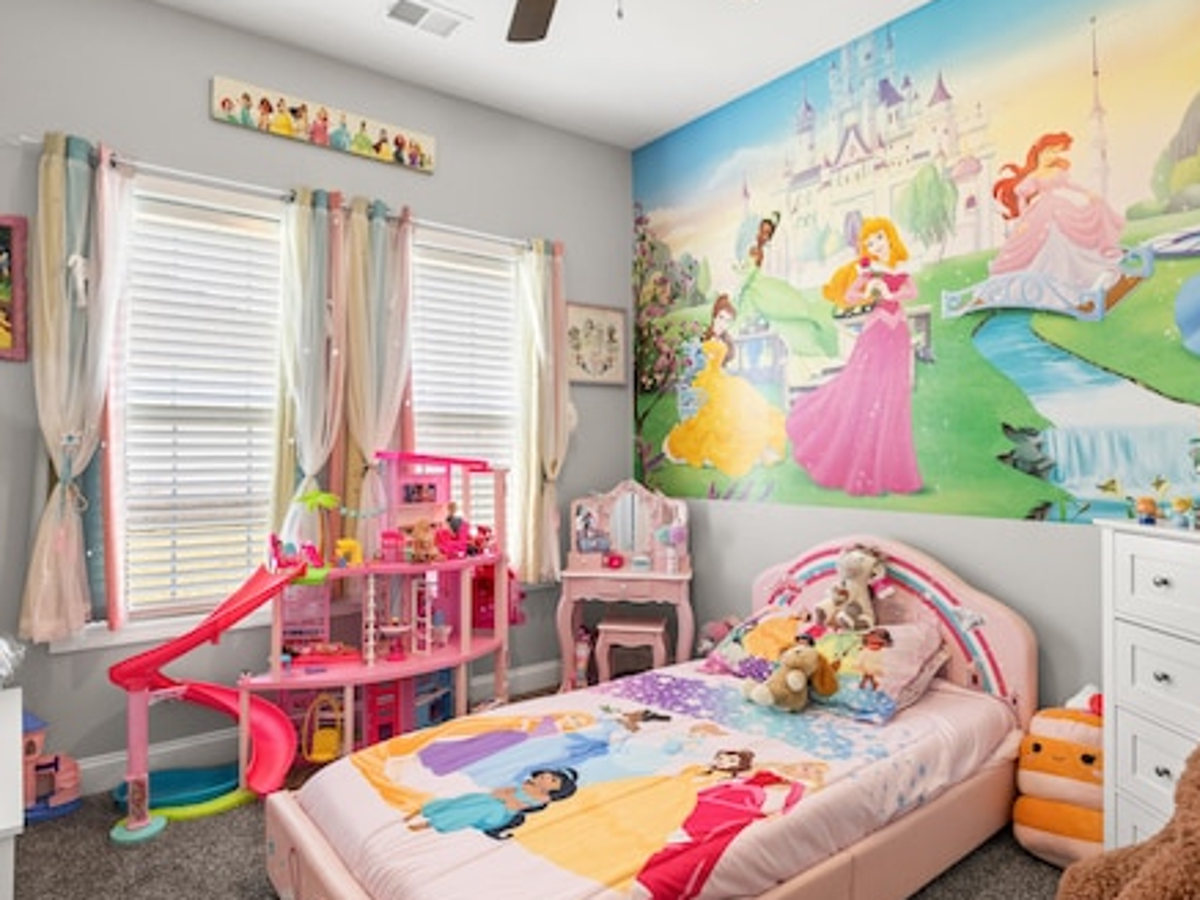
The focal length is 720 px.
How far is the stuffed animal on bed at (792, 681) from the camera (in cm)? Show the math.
Edge pixels: (816, 646), (762, 704)
Physical size ≈ 28.8 cm
Size in pixels = √((816 - 762)² + (704 - 646)²) = 79 px
Distance from the camera = focal length · physical size / size in pixels = 720 · 28.8 / 79 = 262.5 cm
